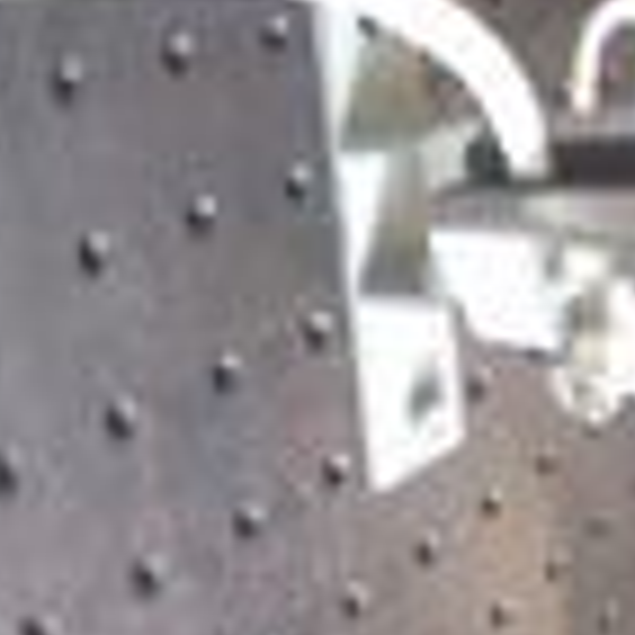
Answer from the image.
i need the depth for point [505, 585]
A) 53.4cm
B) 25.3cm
B
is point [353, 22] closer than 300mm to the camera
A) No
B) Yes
B
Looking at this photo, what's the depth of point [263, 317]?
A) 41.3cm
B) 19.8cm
B
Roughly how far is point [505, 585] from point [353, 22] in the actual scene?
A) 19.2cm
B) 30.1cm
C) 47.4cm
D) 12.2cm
D
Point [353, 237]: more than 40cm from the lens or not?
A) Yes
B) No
B
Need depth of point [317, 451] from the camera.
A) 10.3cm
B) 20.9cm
B
